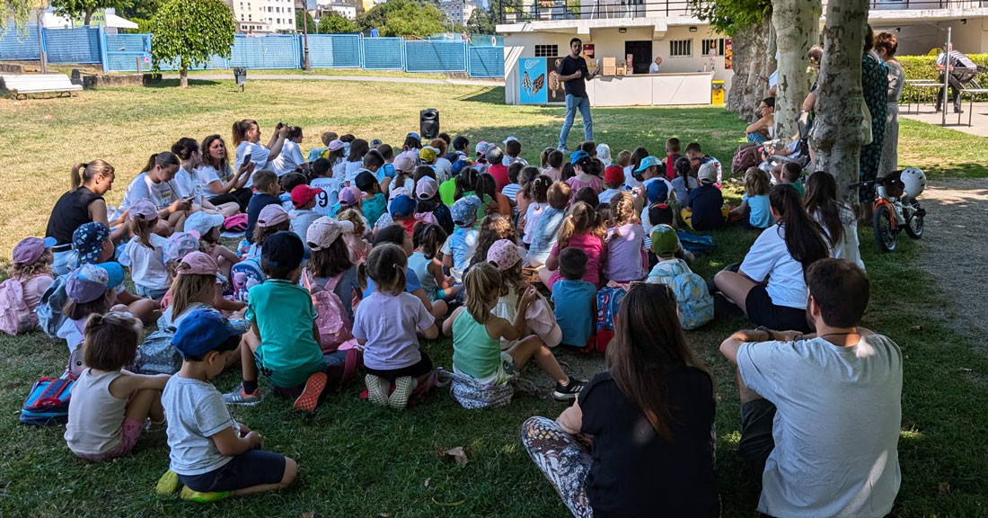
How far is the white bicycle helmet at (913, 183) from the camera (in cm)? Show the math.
Edges: (912, 167), (912, 198)
Actual size ≈ 30.0 cm
Apparent size = 198 - 167 = 31 px
Focal length ≈ 760 px
Depth = focal length * actual size / apparent size = 760 * 30.0 / 31 = 735.5 cm
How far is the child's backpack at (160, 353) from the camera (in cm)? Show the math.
Edges: (135, 360), (182, 360)
Actual size ≈ 29.8 cm
Apparent size = 182 - 135 = 47 px
Depth = focal length * actual size / apparent size = 760 * 29.8 / 47 = 481.9 cm
